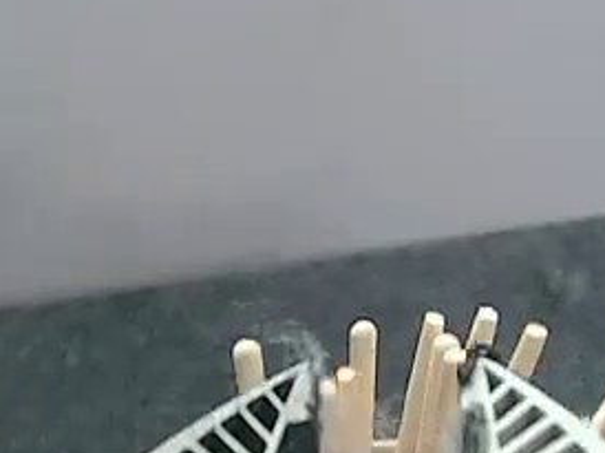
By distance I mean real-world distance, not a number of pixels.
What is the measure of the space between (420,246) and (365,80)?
105 mm

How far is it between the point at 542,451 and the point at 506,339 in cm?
33.4

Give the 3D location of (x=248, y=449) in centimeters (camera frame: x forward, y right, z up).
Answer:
(11.9, -0.6, -2.7)

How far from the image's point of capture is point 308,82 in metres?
0.407

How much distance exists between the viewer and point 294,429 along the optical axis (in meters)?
0.126

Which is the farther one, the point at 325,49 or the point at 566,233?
the point at 566,233

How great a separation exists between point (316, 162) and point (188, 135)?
0.058 metres

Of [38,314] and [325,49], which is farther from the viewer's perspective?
[38,314]

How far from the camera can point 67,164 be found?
1.388ft

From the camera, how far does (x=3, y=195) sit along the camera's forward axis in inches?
16.96

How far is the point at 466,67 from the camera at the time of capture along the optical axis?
0.410 metres

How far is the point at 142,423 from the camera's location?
42.3 cm

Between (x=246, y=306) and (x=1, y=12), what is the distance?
0.565 ft

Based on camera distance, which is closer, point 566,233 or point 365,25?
point 365,25

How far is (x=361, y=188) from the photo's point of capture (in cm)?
45.4

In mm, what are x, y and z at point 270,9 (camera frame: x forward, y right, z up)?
(380, -12, 82)

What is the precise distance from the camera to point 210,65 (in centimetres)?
39.6

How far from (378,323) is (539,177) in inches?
4.02

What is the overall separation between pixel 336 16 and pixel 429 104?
2.47 inches

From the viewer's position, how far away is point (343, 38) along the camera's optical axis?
15.48 inches

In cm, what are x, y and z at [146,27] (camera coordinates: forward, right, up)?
(37.9, -5.8, 7.5)
